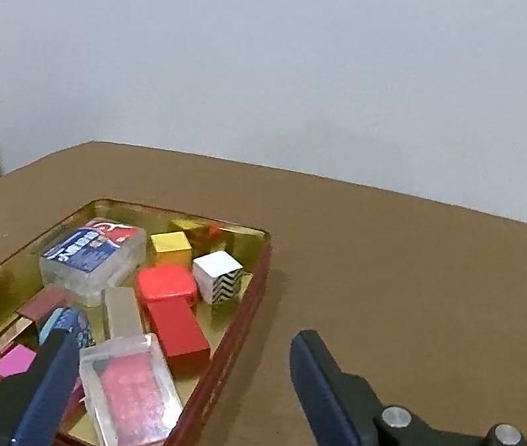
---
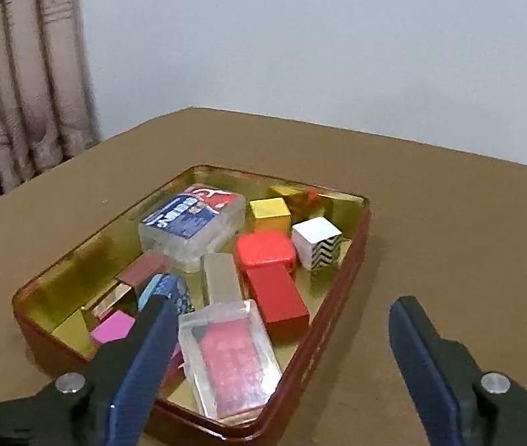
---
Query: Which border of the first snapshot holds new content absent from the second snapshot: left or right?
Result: Right.
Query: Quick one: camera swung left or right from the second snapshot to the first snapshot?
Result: Right.
